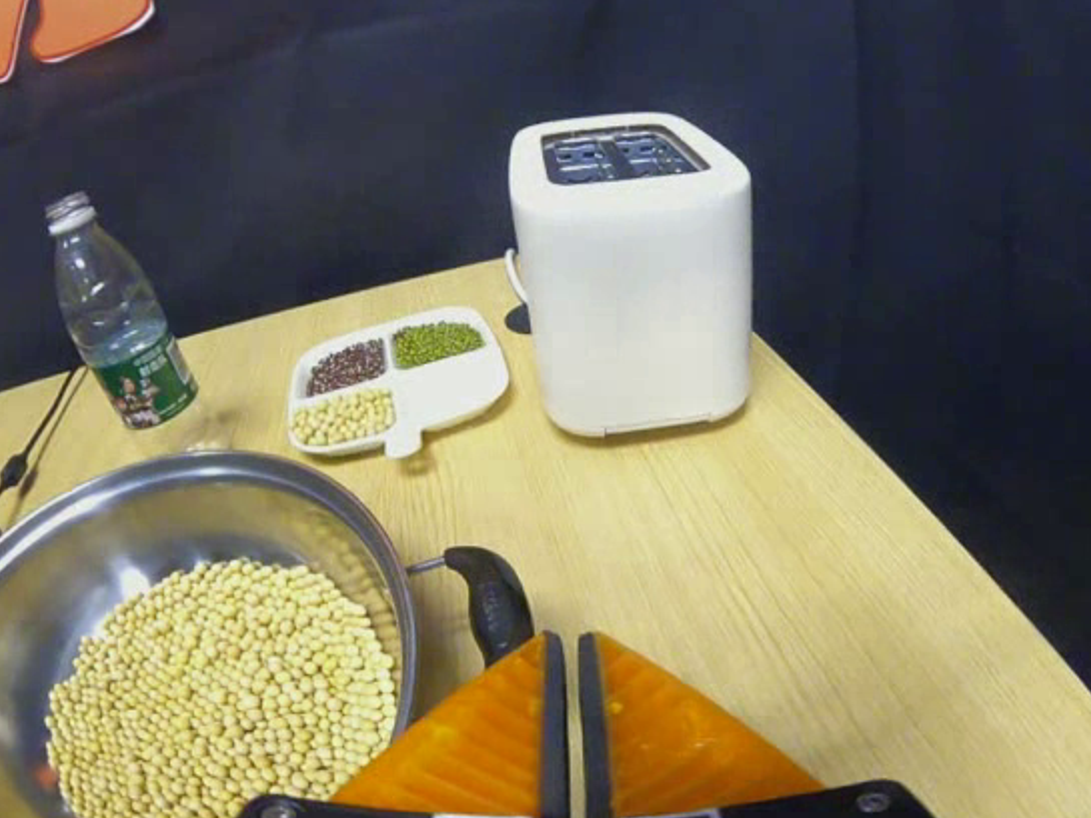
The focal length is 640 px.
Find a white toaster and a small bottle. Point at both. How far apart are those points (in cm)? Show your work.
White toaster: at (627, 191), depth ≈ 28.0 cm
Small bottle: at (103, 291), depth ≈ 29.8 cm
Offset in the image plane ≈ 29.4 cm
Depth offset = 29.8 - 28.0 = 1.8 cm
Straight-line distance = sqrt(offset in the image plane^2 + depth offset^2) = sqrt(29.4^2 + 1.8^2) = 29.5 cm
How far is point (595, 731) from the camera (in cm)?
9.5
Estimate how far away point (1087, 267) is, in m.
0.446
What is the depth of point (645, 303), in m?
0.300
